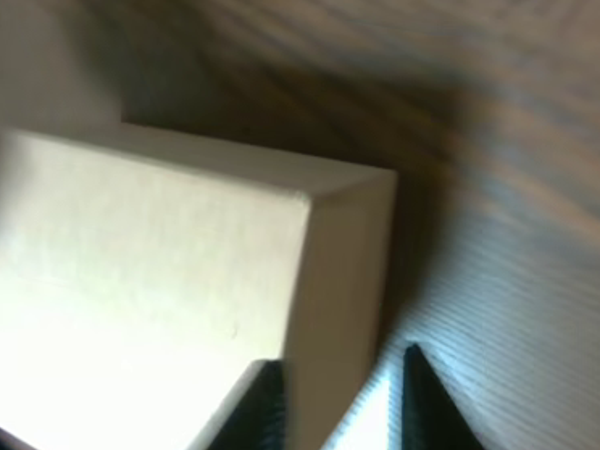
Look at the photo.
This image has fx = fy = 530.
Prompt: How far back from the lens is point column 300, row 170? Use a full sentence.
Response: Looking through the camera, point column 300, row 170 is about 236 mm away.

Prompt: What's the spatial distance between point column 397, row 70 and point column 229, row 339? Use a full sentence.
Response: From point column 397, row 70 to point column 229, row 339 it is 151 mm.

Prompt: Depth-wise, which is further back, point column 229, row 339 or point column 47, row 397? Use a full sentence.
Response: In this photo, of point column 229, row 339 and point column 47, row 397, the more distant one is point column 47, row 397.

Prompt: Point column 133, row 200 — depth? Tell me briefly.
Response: Point column 133, row 200 sits 214 mm from the camera.

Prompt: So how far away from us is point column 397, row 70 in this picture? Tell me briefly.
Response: Point column 397, row 70 is at a depth of 254 mm.

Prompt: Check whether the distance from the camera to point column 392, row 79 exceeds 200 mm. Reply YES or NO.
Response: YES.

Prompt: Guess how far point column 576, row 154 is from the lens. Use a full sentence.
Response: Measured from the camera, point column 576, row 154 is 225 mm away.

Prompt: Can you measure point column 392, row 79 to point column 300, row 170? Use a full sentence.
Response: The actual distance between point column 392, row 79 and point column 300, row 170 is close to 69 mm.

